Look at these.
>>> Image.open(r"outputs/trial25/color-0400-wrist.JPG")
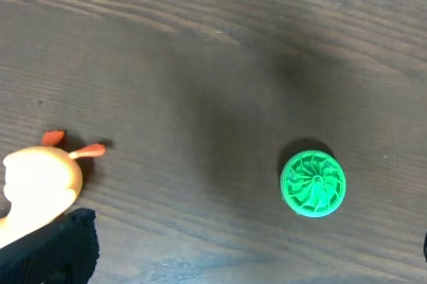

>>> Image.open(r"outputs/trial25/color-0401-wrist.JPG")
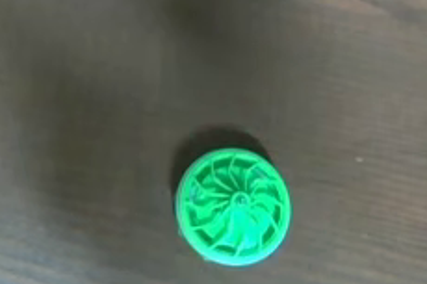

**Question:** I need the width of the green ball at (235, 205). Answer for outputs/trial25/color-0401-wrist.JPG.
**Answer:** 5.1 cm.

